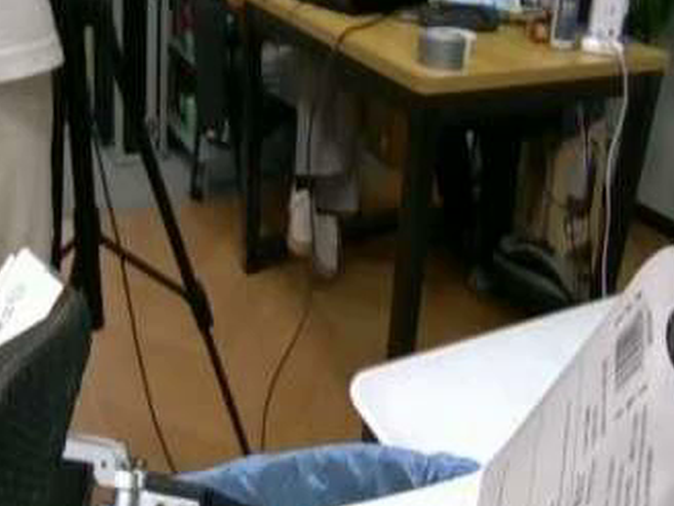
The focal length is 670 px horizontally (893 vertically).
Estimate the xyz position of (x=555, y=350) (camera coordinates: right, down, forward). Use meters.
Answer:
(0.194, 0.066, 0.605)

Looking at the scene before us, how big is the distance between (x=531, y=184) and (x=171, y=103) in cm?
166.7

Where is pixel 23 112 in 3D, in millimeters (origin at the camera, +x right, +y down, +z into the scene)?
(-382, -128, 802)

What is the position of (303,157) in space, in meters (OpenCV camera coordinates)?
(-0.122, -0.241, 2.303)

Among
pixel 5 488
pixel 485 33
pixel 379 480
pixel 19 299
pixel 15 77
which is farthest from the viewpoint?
pixel 485 33

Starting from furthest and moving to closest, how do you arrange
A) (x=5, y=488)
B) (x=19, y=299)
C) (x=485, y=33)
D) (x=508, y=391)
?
(x=485, y=33) > (x=508, y=391) > (x=19, y=299) > (x=5, y=488)

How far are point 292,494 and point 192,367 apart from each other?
5.452 feet

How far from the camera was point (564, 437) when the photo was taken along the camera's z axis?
232 mm

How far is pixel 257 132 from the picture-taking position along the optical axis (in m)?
2.276

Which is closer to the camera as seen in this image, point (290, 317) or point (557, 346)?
point (557, 346)

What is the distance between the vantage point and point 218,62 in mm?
2334

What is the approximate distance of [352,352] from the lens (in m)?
2.074

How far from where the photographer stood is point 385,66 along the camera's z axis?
4.881ft

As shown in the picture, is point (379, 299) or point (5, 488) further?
point (379, 299)

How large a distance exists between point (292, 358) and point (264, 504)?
166.0 centimetres

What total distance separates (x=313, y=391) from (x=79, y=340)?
1817 millimetres

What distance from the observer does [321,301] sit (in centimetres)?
229.7

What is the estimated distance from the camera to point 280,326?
2.152 meters

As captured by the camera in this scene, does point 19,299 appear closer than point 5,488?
No

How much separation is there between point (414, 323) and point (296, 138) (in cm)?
99.0

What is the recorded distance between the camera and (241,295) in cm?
228.9

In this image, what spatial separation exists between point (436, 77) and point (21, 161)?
86.8cm

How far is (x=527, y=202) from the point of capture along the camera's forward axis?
98.95 inches
